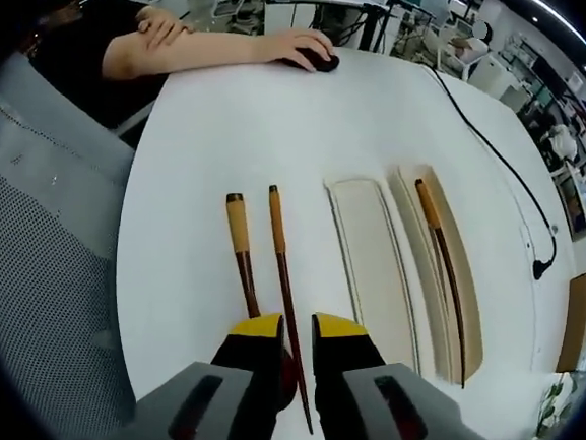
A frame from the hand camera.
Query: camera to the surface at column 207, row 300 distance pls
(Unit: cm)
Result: Roughly 15.7 centimeters.
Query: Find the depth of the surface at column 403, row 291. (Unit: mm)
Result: Roughly 169 millimeters.
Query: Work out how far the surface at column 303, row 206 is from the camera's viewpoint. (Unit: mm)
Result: Roughly 195 millimeters.
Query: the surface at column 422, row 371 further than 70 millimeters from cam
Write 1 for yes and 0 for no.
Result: 1
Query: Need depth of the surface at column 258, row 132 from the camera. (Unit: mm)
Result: Roughly 226 millimeters.
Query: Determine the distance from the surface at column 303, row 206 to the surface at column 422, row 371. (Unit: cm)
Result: Roughly 20.3 centimeters.
